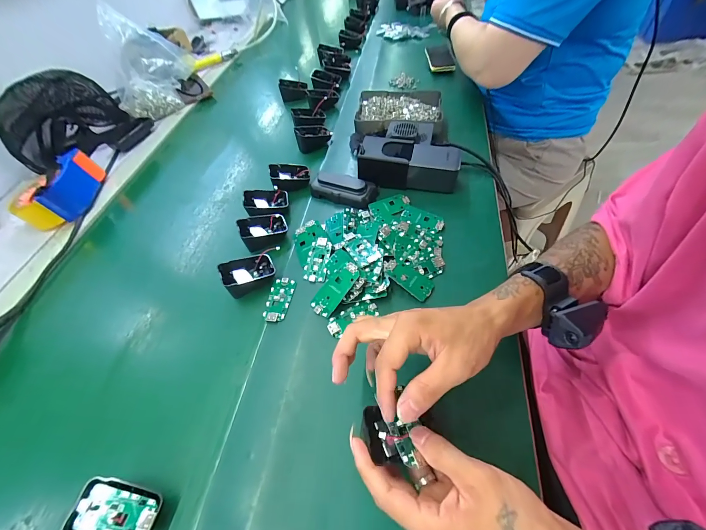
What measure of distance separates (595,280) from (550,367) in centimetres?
13.4

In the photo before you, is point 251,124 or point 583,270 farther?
point 251,124

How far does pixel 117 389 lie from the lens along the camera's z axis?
787 mm

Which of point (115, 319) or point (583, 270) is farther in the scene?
point (115, 319)

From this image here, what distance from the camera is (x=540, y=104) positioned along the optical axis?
2.059 feet

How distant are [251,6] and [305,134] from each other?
89.3 cm

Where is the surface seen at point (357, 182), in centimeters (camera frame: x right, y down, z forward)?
(0.7, -13.1, 48.4)

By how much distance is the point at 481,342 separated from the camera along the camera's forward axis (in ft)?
0.817

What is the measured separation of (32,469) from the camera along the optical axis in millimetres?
588

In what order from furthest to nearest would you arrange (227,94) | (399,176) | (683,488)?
1. (227,94)
2. (399,176)
3. (683,488)

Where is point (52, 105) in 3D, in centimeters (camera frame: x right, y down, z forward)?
(-69.7, -37.1, 71.1)

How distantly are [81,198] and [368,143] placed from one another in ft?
1.814

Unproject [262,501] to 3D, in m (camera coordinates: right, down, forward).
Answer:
(-0.082, 0.215, 0.278)

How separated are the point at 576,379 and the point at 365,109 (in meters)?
0.557

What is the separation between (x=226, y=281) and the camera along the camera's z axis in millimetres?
393

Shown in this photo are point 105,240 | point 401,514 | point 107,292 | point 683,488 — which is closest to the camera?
point 401,514

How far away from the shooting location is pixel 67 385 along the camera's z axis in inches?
28.21

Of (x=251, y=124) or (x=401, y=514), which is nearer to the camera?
(x=401, y=514)

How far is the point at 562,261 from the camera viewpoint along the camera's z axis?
0.323 metres

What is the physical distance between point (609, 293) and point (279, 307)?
375 millimetres

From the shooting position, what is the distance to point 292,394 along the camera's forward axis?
0.329m

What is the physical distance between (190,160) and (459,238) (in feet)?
2.646

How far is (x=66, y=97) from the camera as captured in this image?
2.325 feet
